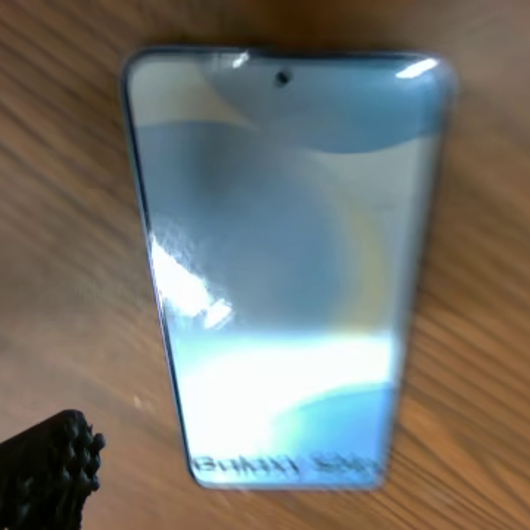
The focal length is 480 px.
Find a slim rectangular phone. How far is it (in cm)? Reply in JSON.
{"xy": [284, 142], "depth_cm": 11.7}
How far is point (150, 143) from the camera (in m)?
0.116
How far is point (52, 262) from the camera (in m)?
0.142
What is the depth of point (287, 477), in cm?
18.4
